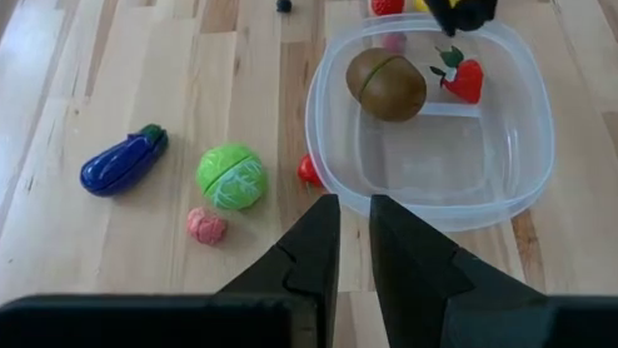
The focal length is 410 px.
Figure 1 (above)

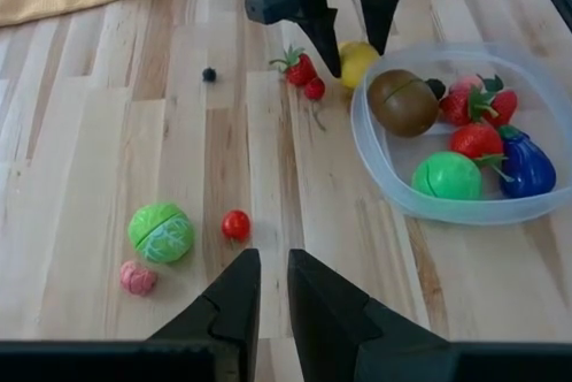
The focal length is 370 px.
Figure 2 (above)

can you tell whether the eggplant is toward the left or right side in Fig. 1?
left
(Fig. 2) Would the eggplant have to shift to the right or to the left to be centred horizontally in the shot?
left
